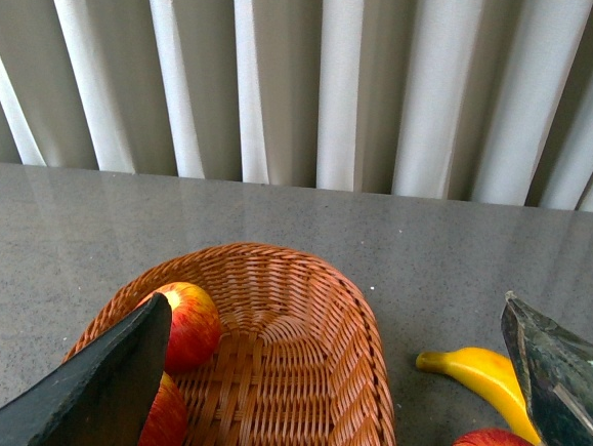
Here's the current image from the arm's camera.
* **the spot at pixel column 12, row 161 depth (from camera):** 77cm
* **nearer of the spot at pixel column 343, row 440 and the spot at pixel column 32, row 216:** the spot at pixel column 343, row 440
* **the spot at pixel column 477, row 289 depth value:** 47cm
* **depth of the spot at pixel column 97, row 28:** 58cm
